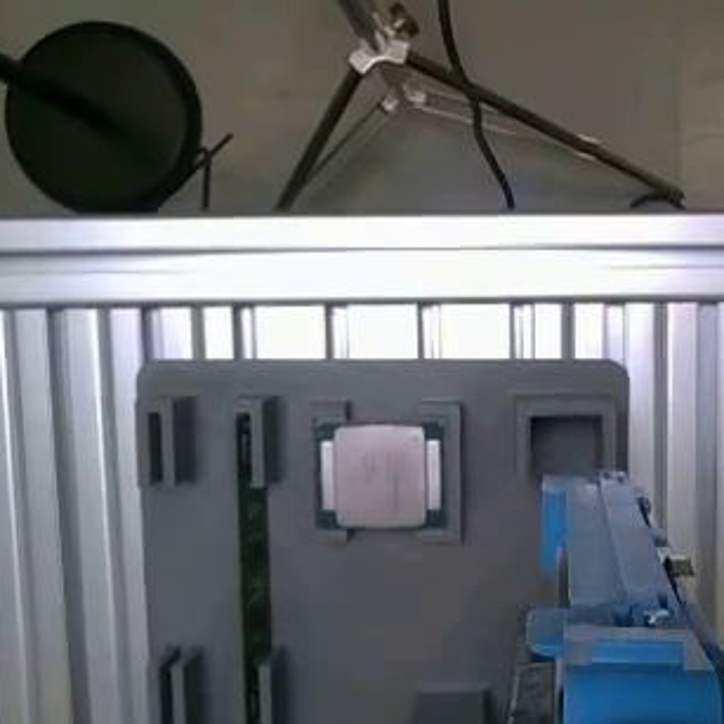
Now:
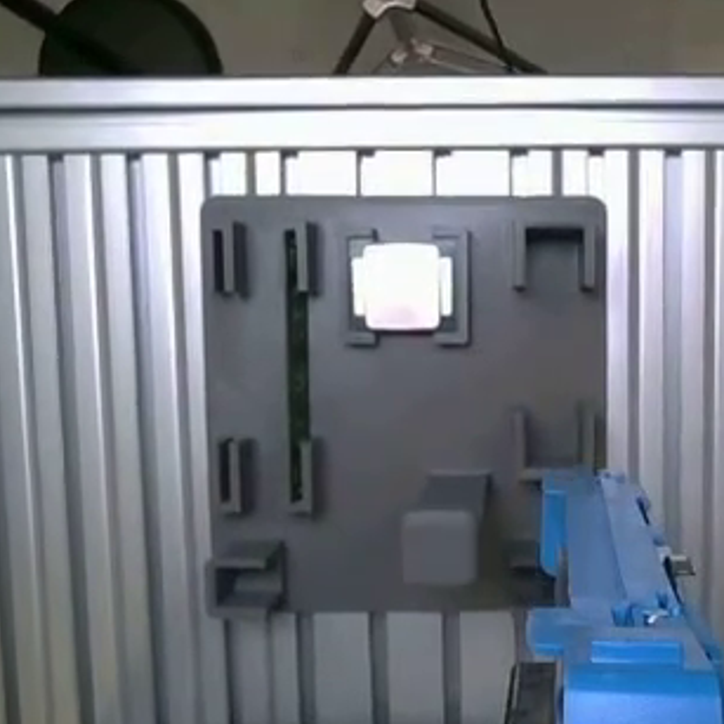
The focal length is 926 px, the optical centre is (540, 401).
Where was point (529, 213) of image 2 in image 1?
[534, 381]
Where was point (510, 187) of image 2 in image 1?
[511, 348]
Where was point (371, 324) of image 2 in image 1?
[343, 520]
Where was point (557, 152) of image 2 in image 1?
[568, 304]
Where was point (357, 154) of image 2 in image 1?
[325, 308]
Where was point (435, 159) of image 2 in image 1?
[420, 313]
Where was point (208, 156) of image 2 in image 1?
[146, 311]
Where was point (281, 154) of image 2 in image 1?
[234, 308]
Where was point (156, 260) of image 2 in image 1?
[85, 435]
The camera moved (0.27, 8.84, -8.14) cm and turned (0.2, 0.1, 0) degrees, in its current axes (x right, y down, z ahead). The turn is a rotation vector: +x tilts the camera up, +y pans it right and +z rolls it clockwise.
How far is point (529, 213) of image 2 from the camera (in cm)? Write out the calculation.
In image 1: (534, 381)
Lens distortion: small
Corrected for the turn = (534, 381) rotated by (-0.2, -0.1, 0) degrees = (532, 384)
Parallax in y = 384 - 213 = 171 px
Pixels from centre = 384 - 401 = -17 px
Depth = (focal length × move down - pixels from centre × move ahead) / parallax = (926 × 8.84 - (-17) × (-8.14)) / 171 = (8185.84 - 138.38) / 171 = 8047.46 / 171 = 47.1 cm
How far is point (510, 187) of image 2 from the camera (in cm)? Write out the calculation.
In image 1: (511, 348)
Lens distortion: small
Corrected for the turn = (511, 348) rotated by (-0.2, -0.1, 0) degrees = (509, 351)
Parallax in y = 351 - 187 = 164 px
Pixels from centre = 351 - 401 = -50 px
Depth = (focal length × move down - pixels from centre × move ahead) / parallax = (926 × 8.84 - (-50) × (-8.14)) / 164 = (8185.84 - 407) / 164 = 7778.84 / 164 = 47.4 cm
